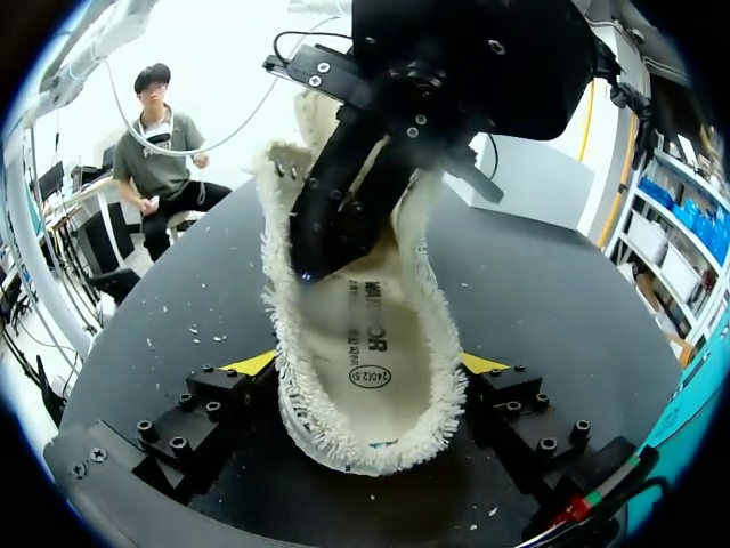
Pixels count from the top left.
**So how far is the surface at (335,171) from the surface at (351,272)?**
About 6.4cm

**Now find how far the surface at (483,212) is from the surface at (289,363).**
About 35.1cm

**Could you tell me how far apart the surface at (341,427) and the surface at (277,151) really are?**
About 12.2cm

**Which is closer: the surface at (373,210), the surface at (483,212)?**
The surface at (373,210)

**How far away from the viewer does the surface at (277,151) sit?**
About 10.3cm

